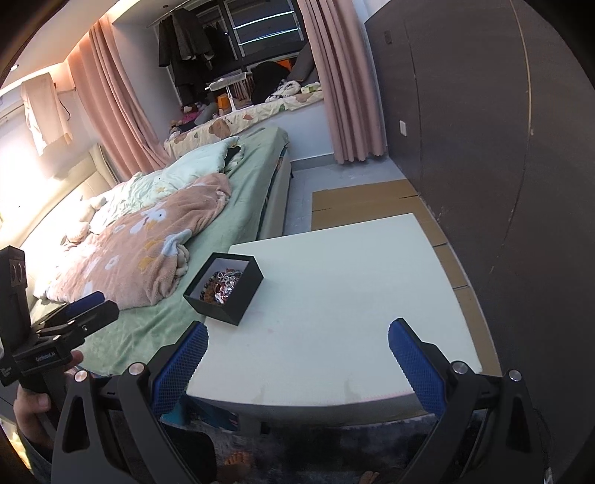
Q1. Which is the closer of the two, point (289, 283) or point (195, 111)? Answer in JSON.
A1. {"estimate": "point (289, 283)"}

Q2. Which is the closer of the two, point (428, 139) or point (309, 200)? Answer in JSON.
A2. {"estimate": "point (428, 139)"}

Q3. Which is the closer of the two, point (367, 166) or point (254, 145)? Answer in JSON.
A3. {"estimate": "point (254, 145)"}

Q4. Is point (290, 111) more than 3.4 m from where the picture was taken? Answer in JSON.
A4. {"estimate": false}

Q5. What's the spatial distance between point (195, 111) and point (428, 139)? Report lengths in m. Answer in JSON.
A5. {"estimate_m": 2.58}

